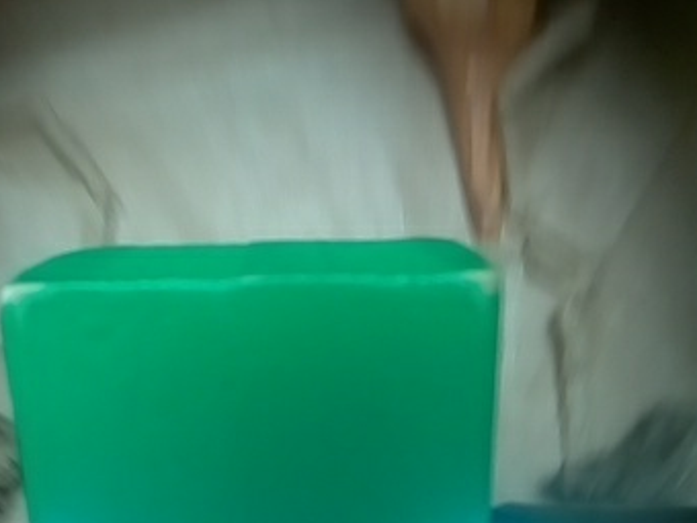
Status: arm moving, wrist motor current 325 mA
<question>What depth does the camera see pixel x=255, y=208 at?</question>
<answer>about 16.9 centimeters</answer>
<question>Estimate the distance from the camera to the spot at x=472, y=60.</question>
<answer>about 17.1 centimeters</answer>
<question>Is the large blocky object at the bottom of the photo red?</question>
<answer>No, it is not red.</answer>
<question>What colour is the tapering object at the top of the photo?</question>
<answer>Brown</answer>
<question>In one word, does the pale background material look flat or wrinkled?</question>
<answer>Wrinkled</answer>
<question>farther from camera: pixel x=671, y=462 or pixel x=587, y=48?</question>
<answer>pixel x=587, y=48</answer>
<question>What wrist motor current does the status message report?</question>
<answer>325 mA</answer>
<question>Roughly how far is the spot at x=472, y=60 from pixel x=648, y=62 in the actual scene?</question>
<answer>about 4.7 centimeters</answer>
